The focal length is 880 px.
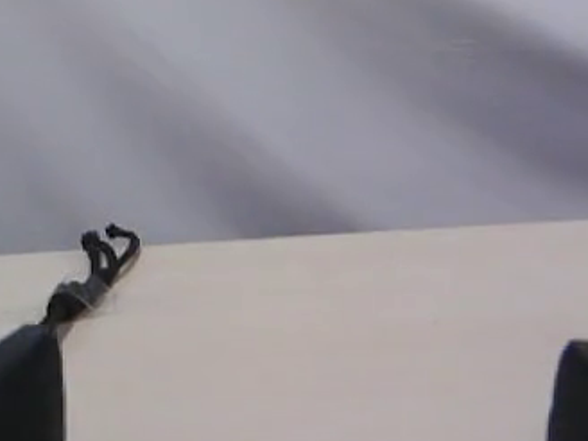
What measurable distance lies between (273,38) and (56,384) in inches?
31.26

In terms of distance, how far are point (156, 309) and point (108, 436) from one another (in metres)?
0.154

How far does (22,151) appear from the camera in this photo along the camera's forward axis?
97.0 centimetres

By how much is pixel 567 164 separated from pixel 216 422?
0.536 meters

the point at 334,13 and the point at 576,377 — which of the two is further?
the point at 334,13

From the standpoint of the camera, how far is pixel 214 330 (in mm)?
622

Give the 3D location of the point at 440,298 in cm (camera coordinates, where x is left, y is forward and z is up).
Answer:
(-10.1, 61.6, -5.4)

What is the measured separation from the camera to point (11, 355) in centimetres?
10.6

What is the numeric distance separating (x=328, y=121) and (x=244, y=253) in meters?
0.246

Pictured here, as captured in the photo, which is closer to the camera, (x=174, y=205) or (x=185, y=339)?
(x=185, y=339)

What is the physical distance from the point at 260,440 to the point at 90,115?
0.543m

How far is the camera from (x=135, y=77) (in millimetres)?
918

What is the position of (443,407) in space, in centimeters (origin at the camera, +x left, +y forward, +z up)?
(-8.3, 50.0, -10.4)

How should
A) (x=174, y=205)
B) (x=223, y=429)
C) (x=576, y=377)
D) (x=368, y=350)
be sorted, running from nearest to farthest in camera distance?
(x=576, y=377)
(x=223, y=429)
(x=368, y=350)
(x=174, y=205)

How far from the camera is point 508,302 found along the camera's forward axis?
597mm

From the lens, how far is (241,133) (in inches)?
36.88

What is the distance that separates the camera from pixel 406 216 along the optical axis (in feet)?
3.224

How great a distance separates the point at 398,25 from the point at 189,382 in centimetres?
45.5

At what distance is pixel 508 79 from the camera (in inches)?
34.57

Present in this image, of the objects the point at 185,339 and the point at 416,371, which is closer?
the point at 416,371

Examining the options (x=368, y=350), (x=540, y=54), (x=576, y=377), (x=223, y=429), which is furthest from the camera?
(x=540, y=54)

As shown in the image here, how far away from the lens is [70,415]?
55.0 cm

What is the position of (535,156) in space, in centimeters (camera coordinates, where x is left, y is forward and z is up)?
(-24.9, 91.4, 6.6)
